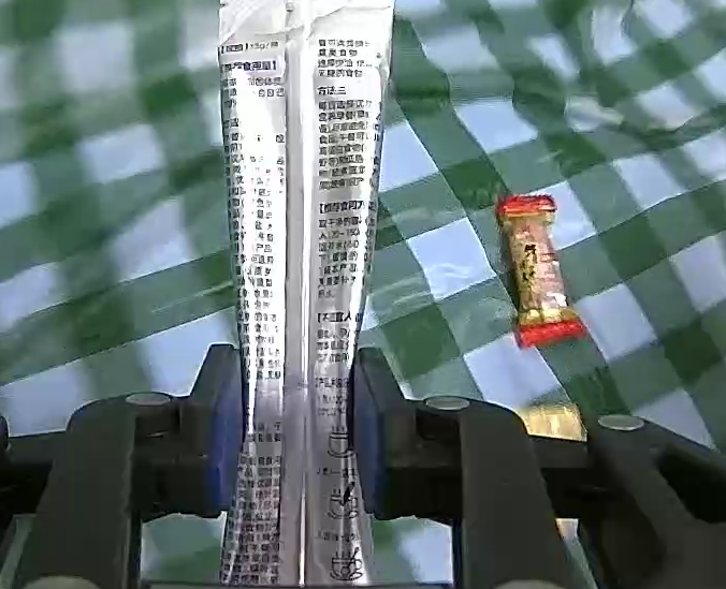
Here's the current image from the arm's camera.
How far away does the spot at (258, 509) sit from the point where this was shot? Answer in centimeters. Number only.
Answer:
13.6
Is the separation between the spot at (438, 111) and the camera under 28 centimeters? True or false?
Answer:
False.
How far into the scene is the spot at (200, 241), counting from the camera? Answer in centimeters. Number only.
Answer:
33.3
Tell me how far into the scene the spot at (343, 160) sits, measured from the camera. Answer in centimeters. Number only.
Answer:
13.4
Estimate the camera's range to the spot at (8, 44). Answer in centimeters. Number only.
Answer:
32.5
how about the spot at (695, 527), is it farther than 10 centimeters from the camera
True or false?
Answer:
False.
